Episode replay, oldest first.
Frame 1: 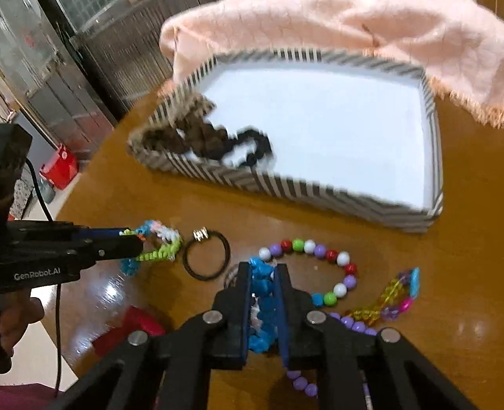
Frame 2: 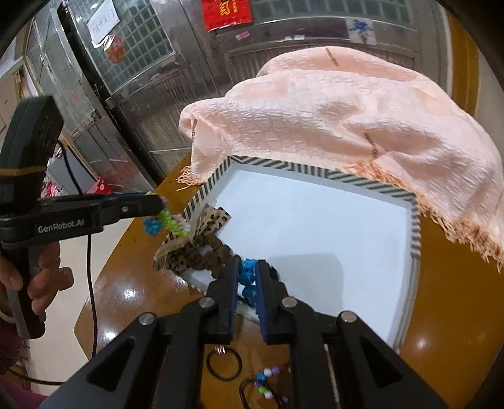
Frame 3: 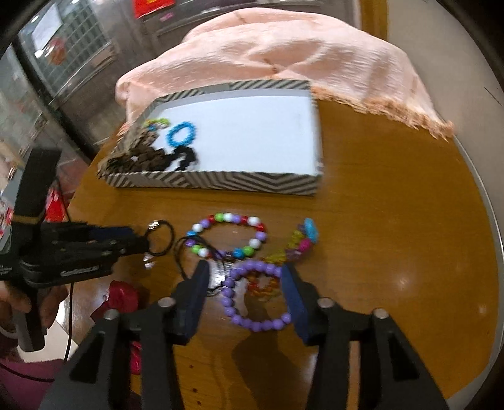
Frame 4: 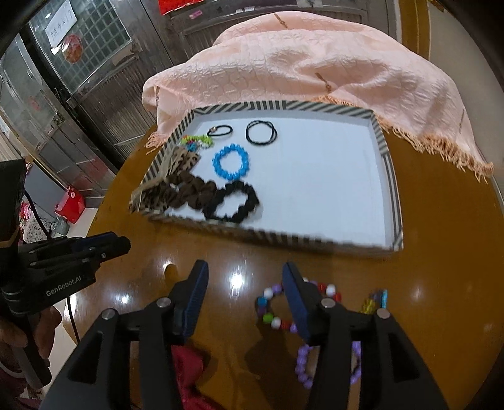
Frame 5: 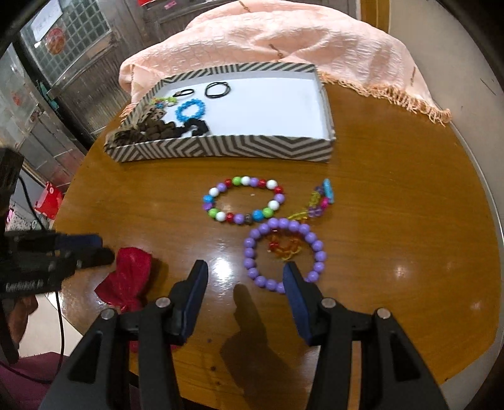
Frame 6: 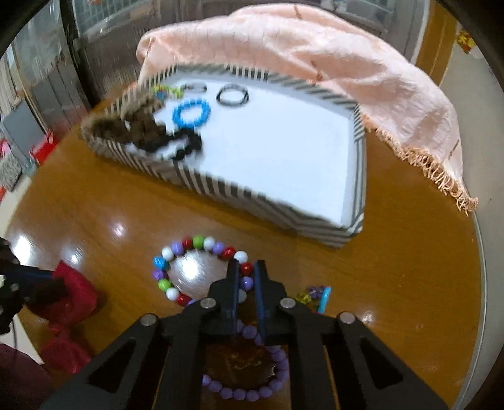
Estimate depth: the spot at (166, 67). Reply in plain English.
Somewhere near 30 cm.

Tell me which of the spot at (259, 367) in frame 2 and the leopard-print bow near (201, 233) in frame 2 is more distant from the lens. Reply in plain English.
The leopard-print bow near (201, 233) in frame 2, I'd say.

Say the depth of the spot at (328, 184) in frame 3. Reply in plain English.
Approximately 20 cm.

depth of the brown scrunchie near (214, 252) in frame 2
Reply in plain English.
Approximately 25 cm.

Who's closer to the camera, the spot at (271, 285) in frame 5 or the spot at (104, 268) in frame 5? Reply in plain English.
That would be the spot at (271, 285) in frame 5.

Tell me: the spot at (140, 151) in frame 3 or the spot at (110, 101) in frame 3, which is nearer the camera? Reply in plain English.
The spot at (140, 151) in frame 3, by the look of it.

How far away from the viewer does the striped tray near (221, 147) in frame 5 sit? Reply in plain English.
I'd estimate 21 cm.

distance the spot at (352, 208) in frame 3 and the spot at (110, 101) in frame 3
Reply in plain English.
Roughly 116 cm in a straight line.

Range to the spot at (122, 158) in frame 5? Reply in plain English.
Depth: 26 cm.

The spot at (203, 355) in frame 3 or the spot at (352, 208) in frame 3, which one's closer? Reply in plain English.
The nearer one is the spot at (203, 355) in frame 3.

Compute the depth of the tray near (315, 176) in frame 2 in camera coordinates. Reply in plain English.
I'd say 29 cm.

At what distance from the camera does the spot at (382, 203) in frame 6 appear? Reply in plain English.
17 cm from the camera.

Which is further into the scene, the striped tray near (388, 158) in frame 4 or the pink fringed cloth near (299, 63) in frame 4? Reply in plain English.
The pink fringed cloth is farther.

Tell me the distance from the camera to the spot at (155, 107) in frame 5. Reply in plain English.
Approximately 29 cm.

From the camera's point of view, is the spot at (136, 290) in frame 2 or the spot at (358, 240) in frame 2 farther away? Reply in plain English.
The spot at (136, 290) in frame 2 is the farther one.

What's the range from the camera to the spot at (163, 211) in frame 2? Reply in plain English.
18 cm, roughly.

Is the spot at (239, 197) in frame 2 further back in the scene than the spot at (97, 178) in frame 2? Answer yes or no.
no

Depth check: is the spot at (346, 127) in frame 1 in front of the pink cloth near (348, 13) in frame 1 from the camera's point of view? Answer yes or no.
yes

